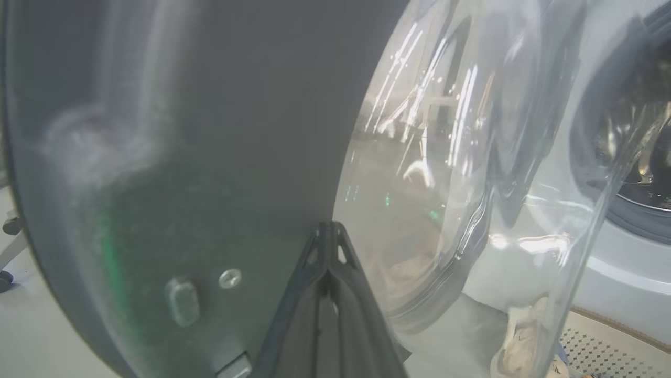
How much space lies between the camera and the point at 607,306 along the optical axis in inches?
16.00

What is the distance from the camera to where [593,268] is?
1.299ft
